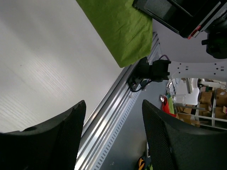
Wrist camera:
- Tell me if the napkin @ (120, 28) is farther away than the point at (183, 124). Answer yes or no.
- Yes.
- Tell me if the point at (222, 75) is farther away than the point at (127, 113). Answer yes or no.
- No.
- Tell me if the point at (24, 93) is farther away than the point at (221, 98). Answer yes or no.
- No.
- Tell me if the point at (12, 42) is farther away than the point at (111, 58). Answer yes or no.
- No.
